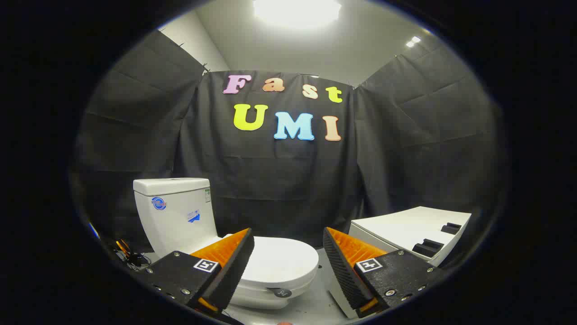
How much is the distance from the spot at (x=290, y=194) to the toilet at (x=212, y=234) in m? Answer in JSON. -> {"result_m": 0.749}
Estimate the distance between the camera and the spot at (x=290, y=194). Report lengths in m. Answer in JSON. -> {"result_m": 1.199}
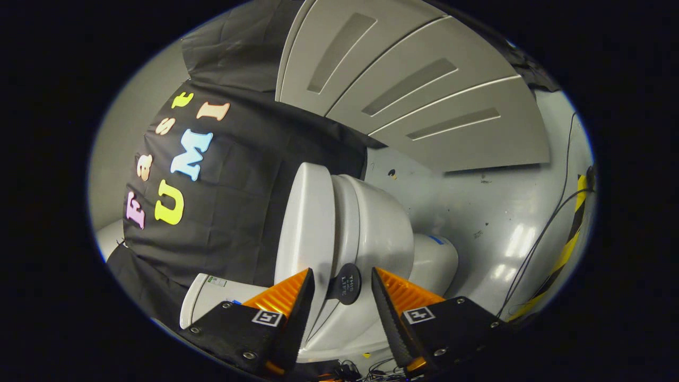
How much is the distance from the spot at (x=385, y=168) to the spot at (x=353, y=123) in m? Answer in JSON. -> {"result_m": 0.583}
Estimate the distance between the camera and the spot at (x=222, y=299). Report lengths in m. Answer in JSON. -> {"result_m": 0.323}
